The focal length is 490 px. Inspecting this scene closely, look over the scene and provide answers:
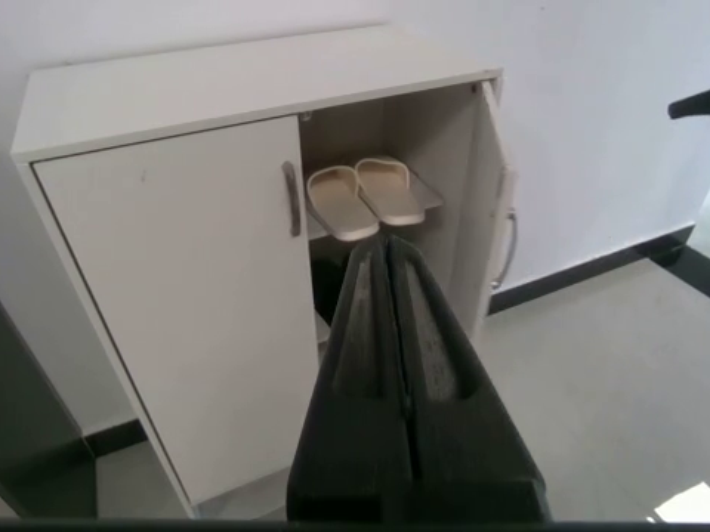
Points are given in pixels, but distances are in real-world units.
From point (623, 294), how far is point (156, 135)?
1541mm

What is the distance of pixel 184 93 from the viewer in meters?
0.54

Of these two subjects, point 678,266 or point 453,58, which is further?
point 678,266

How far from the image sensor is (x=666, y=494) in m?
1.11

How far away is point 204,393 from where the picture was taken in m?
0.70

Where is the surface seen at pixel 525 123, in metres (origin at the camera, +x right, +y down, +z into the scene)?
(0.392, -0.328, 1.119)

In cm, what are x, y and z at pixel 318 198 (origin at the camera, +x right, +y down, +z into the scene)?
(-5.6, -10.3, 74.3)

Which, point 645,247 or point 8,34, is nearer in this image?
point 8,34

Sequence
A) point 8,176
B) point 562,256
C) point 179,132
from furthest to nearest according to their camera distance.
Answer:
point 562,256 → point 8,176 → point 179,132

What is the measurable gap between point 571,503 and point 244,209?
1007mm

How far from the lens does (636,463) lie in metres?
1.16

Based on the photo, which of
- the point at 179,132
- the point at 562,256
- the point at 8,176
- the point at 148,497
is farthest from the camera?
the point at 562,256

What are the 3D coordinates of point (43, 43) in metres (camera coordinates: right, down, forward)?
(-0.392, -0.281, 0.599)

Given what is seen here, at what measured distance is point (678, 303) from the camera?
1.55 metres

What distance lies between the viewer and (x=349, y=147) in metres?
0.90

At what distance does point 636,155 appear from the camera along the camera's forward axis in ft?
4.64

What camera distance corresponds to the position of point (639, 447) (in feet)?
3.90

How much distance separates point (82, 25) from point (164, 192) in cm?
29.0

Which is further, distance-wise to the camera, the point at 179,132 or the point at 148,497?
the point at 148,497

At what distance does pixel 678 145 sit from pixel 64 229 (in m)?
1.65

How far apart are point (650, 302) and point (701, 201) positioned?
0.54 m

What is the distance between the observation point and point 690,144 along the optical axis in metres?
1.50

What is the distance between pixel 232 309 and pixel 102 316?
16.0 centimetres
